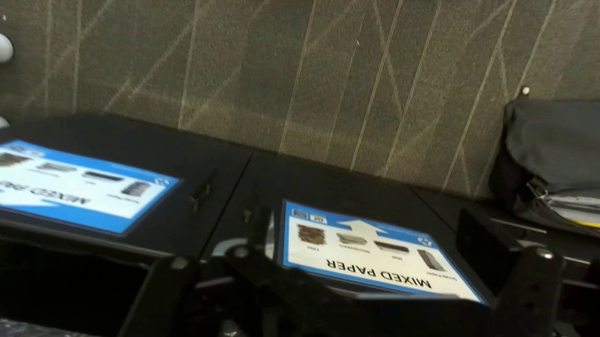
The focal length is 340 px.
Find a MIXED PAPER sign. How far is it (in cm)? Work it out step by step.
Location: (370, 253)
Endpoints: (282, 232), (463, 275)
Size in the image = sqrt((463 - 282)^2 + (275 - 232)^2) = 186 px
Real size: about 28.5 cm
Depth = focal length * real size / size in the image = 340 * 28.5 / 186 = 52.1 cm
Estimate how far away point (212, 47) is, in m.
0.974
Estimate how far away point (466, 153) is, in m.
1.083
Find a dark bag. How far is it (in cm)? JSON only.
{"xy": [557, 144], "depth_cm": 98.6}
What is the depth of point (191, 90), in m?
1.009
